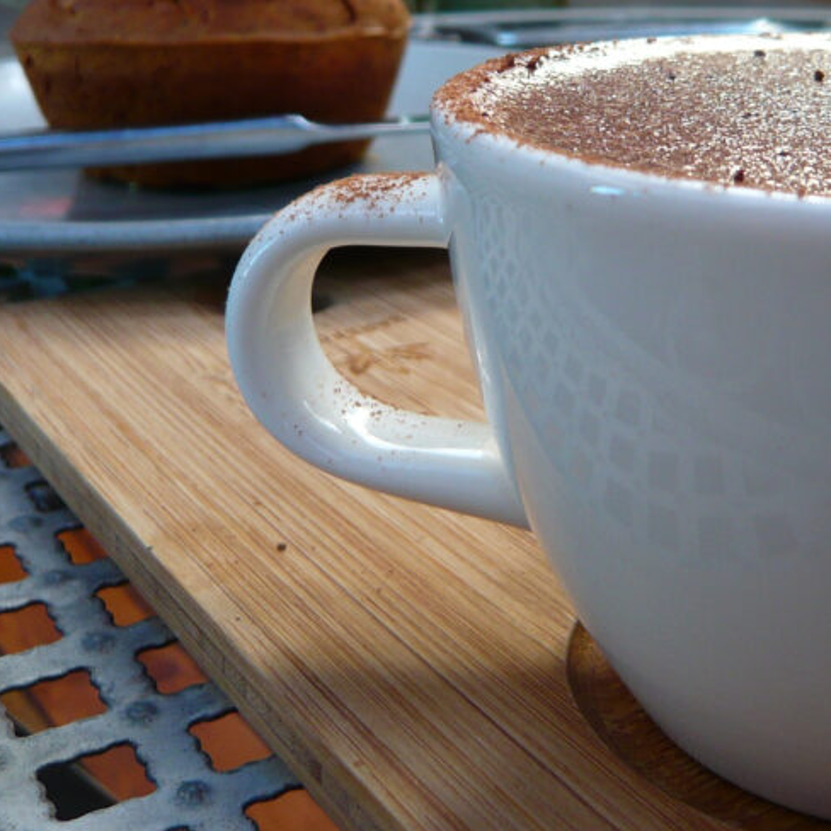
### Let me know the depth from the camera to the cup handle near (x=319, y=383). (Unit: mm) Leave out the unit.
235

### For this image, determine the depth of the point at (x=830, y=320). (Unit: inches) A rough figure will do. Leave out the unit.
7

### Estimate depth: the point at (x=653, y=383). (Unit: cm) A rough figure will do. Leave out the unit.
19

